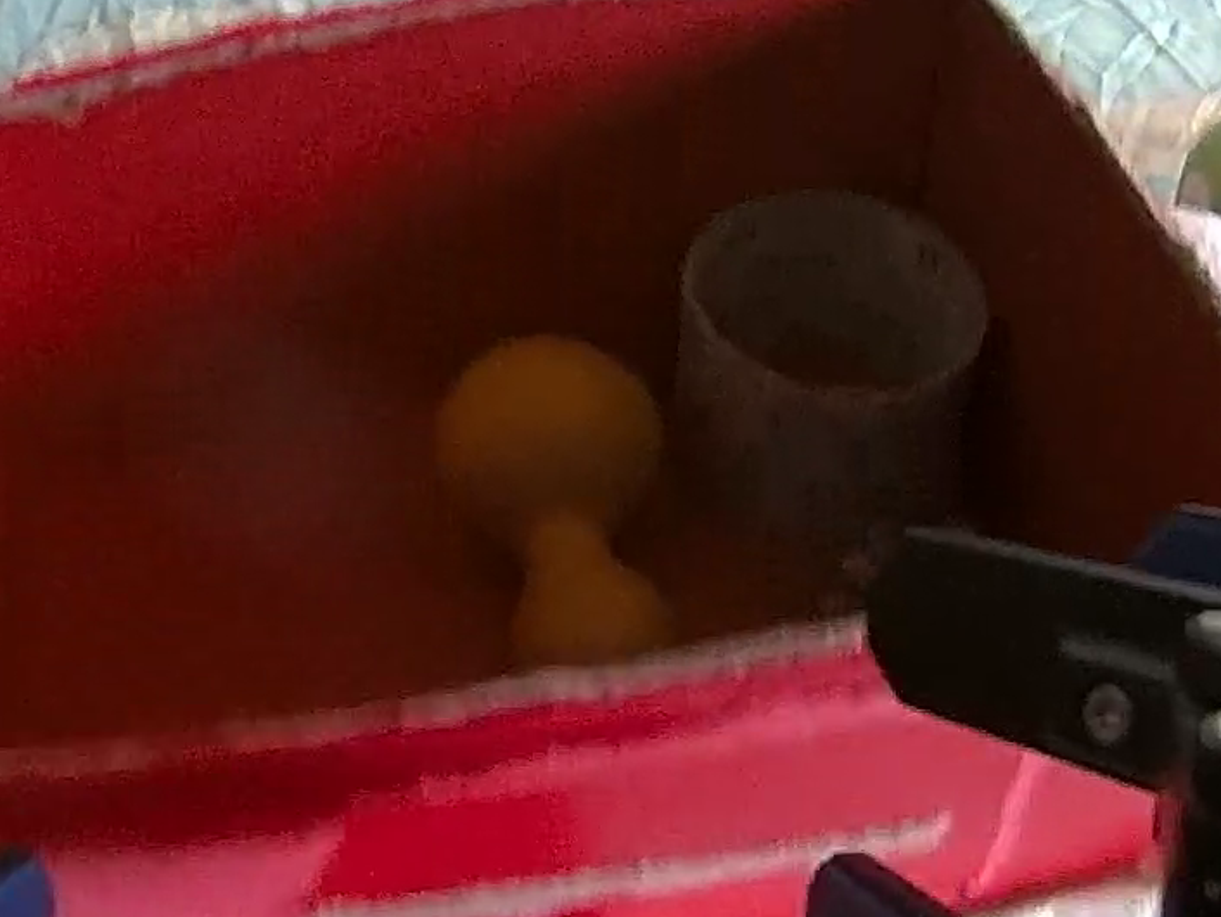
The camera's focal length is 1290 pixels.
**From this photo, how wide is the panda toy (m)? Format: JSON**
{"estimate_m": null}

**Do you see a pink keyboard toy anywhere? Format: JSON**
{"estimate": false}

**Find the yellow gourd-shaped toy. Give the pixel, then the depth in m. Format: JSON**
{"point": [554, 478], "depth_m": 0.308}

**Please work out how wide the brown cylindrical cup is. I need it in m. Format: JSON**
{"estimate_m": 0.072}

